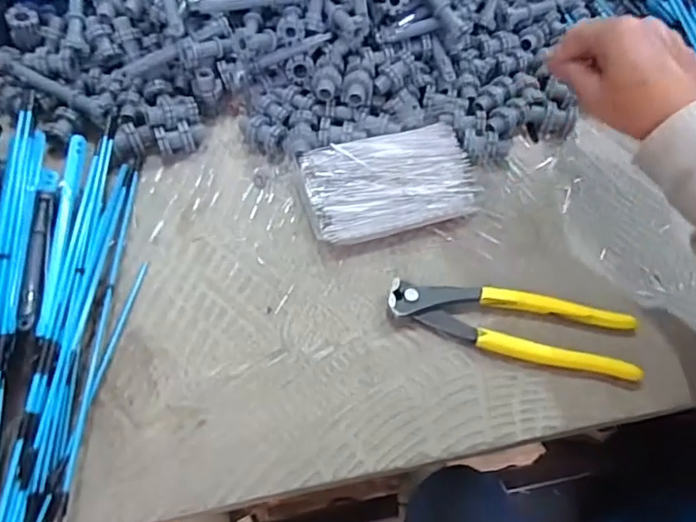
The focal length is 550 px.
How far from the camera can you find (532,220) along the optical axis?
42.7 cm

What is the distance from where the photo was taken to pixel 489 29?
1.633 ft

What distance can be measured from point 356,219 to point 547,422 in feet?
0.606

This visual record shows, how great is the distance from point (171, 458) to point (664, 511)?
73.7 cm

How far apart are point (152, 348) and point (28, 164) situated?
0.144m

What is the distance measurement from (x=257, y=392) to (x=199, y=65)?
0.870 ft

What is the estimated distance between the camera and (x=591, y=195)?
440 millimetres

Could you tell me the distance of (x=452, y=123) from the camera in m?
0.444

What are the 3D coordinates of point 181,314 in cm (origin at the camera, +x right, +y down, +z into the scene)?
(-11.2, 3.6, 37.1)

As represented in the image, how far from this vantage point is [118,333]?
36.0cm

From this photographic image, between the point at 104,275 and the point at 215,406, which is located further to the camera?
the point at 104,275

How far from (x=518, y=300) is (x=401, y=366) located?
9.5cm

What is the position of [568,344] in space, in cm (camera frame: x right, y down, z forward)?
(15.0, 5.7, 37.4)

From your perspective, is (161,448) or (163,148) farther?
(163,148)

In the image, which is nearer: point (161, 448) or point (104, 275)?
point (161, 448)

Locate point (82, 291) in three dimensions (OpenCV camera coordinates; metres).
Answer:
(-0.176, 0.020, 0.364)

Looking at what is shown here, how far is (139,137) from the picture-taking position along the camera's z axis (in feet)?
1.392

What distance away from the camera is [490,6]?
0.496 meters

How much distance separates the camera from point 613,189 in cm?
44.3

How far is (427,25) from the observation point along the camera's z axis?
1.538ft

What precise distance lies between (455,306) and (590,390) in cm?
10.1

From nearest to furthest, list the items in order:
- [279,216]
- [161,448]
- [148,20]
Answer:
[161,448] → [279,216] → [148,20]

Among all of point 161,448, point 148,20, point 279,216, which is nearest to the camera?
point 161,448
